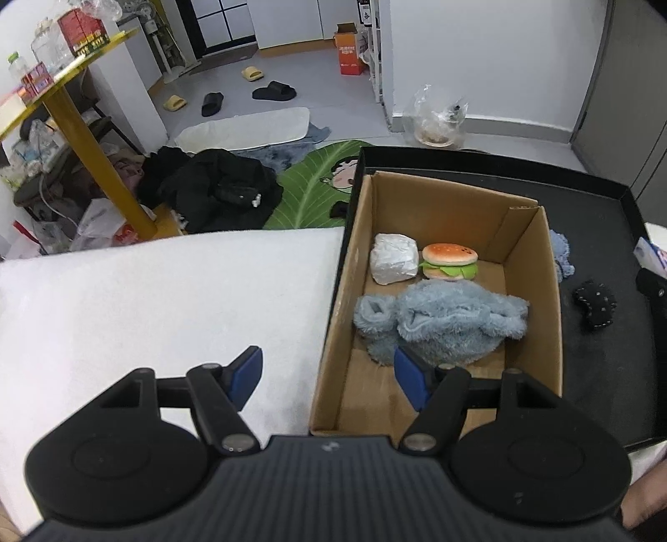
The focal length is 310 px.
**Question:** distance camera the small blue cloth at (563, 259)
(in centimetres) Tell me briefly.
**Answer:** About 24.4 cm.

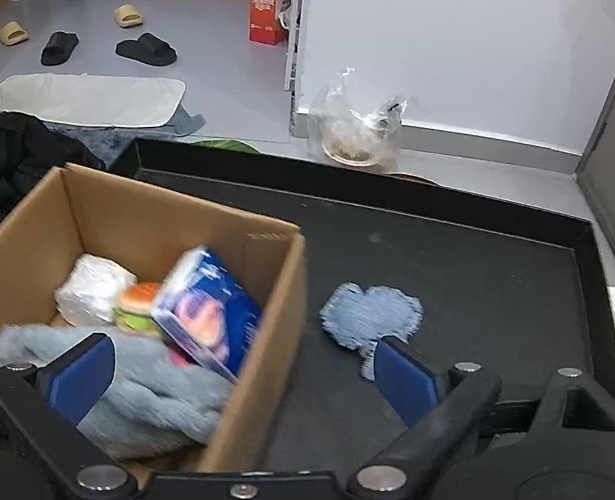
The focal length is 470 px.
**Question:** distance camera the tray floor at (485, 266)
(in centimetres) Tell me briefly.
**Answer:** About 34.2 cm.

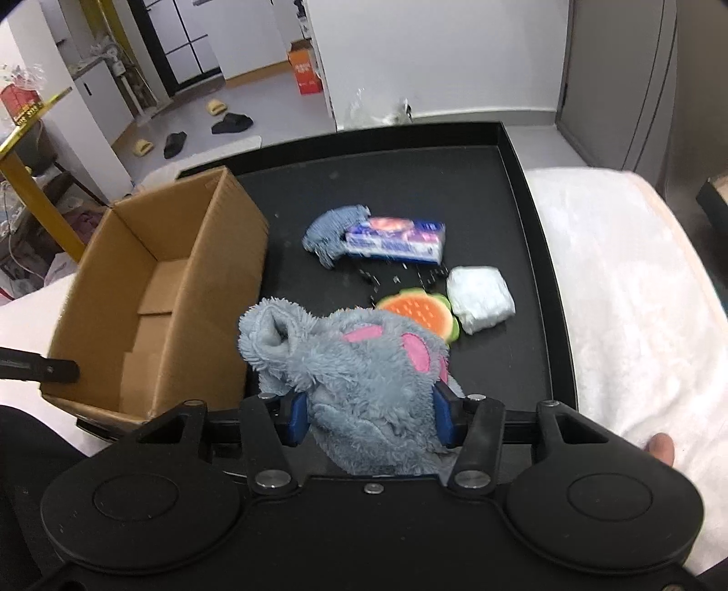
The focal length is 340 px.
**Question:** distance camera the small grey knitted cloth at (331, 228)
(in centimetres) Tell me briefly.
**Answer:** About 26.7 cm.

